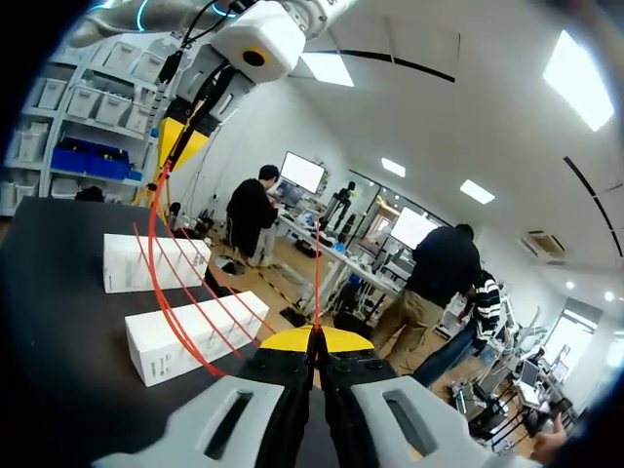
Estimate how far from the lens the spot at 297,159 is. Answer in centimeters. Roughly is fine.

about 247 centimeters

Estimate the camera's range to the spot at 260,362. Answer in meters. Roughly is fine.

about 0.06 meters

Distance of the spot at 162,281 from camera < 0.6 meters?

yep

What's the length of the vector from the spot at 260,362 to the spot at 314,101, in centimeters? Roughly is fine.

about 402 centimeters

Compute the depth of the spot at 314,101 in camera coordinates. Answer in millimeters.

about 3170 millimeters

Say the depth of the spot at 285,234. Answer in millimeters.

about 4358 millimeters

